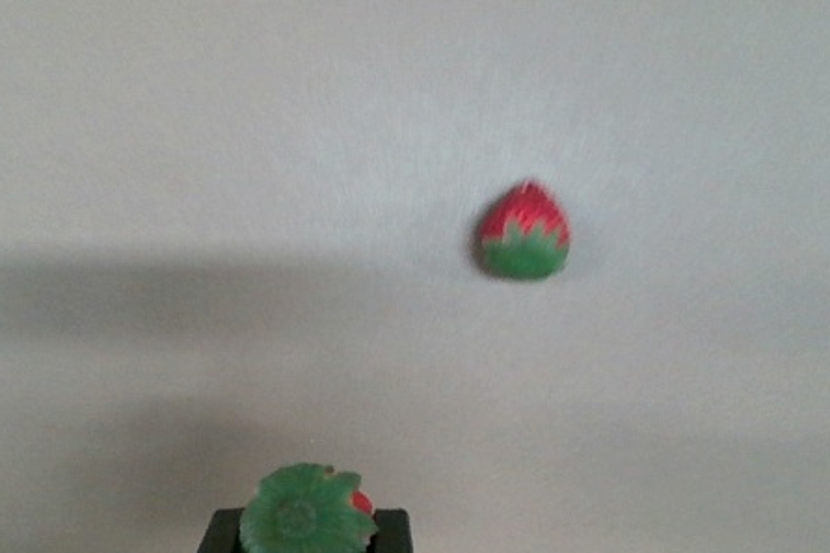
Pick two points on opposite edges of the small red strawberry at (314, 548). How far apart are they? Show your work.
Physical size ≈ 2.4 cm
Edge pixels: (242, 546), (368, 550)
Size in the image = sqrt((368 - 242)^2 + (550 - 546)^2) = 126 px
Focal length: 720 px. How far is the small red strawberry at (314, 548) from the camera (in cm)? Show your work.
Depth = focal length * physical size / size in the image = 720 * 2.4 / 126 = 13.7 cm
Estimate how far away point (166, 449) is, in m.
0.273
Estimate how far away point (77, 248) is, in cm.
26.6
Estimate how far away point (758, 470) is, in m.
0.279
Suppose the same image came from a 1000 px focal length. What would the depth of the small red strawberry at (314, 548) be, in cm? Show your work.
Depth = focal length * physical size / size in the image = 1000 * 2.4 / 126 = 19.0 cm
